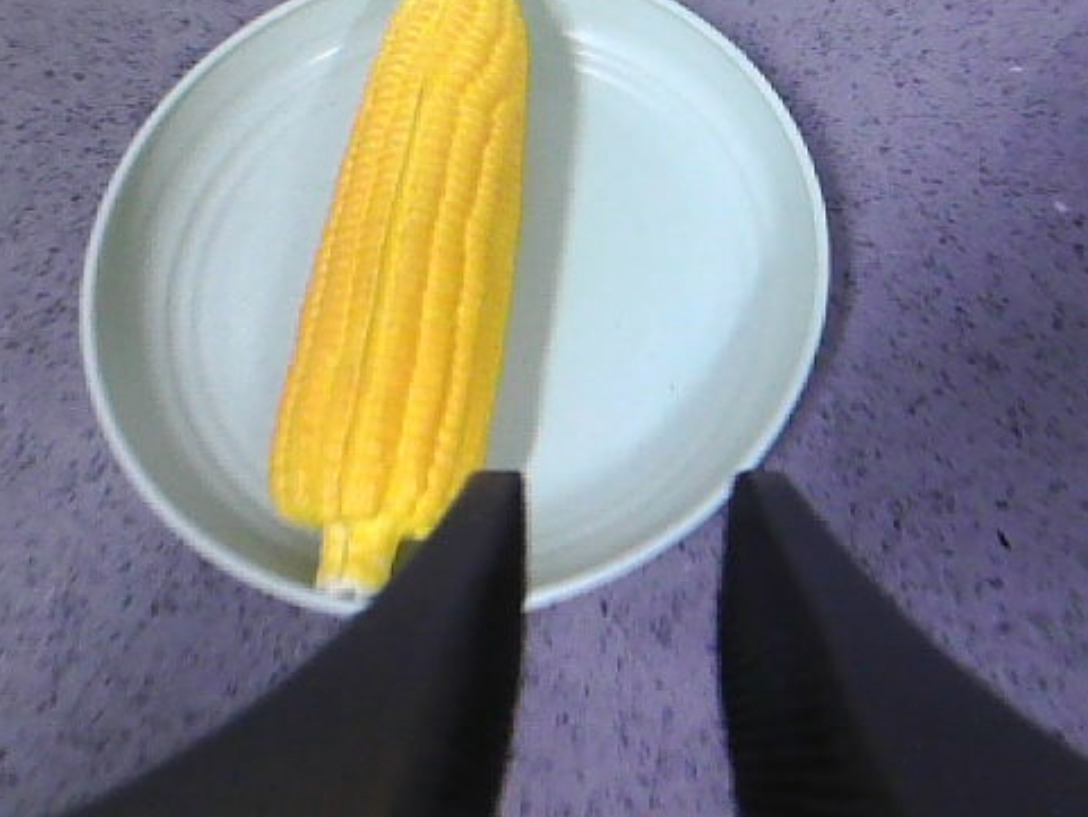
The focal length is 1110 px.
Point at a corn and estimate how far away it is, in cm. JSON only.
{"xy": [387, 401], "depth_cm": 25.4}
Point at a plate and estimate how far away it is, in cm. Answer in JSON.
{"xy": [668, 308], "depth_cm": 30.9}
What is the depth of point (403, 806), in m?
0.060
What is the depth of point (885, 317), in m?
0.314
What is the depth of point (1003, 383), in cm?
30.2
